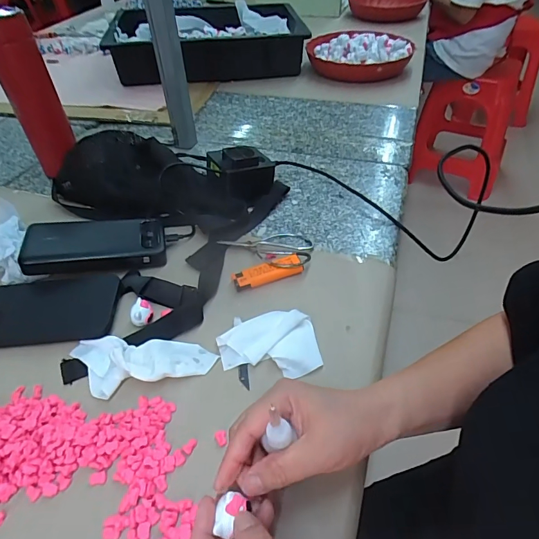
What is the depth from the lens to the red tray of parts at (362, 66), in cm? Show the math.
Edges: (305, 49), (415, 49)
Physical span parallel to the image plane ≈ 25.3 cm
Span in pixels = 415 - 305 = 110 px
Focal length ≈ 390 px
Distance = focal length * physical span / span in pixels = 390 * 25.3 / 110 = 89.7 cm
